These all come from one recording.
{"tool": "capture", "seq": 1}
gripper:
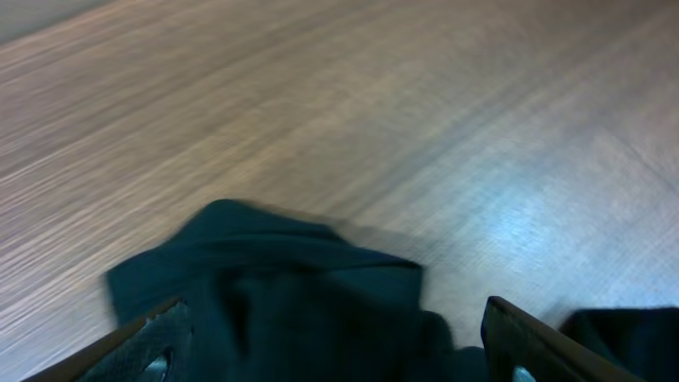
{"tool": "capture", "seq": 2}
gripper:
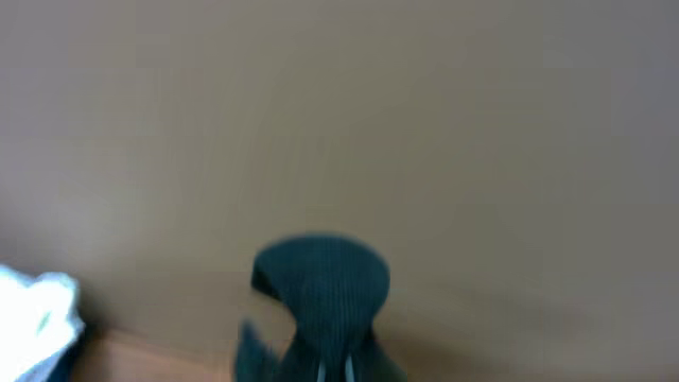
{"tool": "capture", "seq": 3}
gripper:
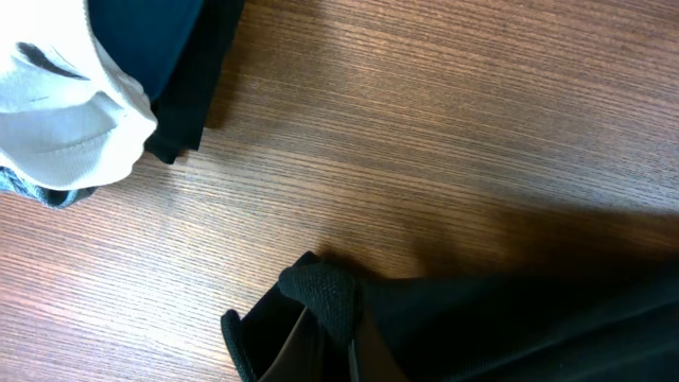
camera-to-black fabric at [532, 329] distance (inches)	7.9
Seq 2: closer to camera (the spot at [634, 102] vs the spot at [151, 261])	spot at [634, 102]
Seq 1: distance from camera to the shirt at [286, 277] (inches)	6.6
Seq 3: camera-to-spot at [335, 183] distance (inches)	7.3
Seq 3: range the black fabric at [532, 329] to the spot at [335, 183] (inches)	5.6
